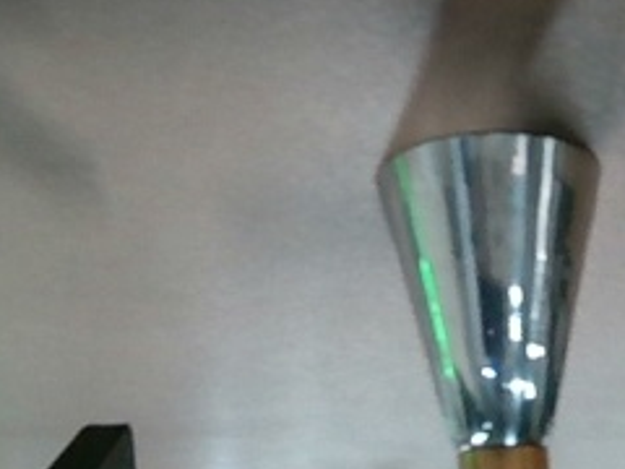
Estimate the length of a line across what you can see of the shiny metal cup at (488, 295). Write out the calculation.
True size ≈ 4.9 cm
Edges: (488, 134), (488, 444)
Apparent size = 444 - 134 = 310 px
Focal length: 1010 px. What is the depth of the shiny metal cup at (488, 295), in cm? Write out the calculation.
Distance from the camera = focal length · true size / apparent size = 1010 · 4.9 / 310 = 16.0 cm
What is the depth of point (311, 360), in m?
0.308
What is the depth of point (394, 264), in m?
0.225
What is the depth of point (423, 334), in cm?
17.0
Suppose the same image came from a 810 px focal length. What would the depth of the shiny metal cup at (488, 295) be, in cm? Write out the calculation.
Distance from the camera = focal length · true size / apparent size = 810 · 4.9 / 310 = 12.8 cm
